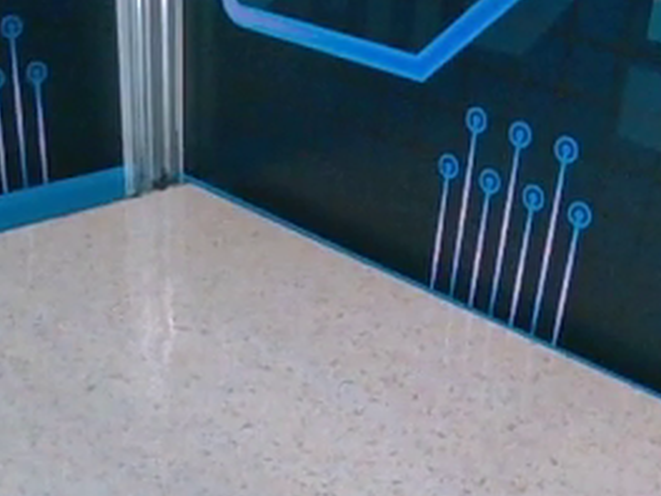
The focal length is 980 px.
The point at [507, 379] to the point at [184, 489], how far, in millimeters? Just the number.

217

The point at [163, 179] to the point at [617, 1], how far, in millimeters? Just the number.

485

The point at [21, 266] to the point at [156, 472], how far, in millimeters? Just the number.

261

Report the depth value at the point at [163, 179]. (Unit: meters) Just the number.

0.933

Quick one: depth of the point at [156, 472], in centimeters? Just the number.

50.6

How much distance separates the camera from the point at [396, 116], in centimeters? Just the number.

73.2

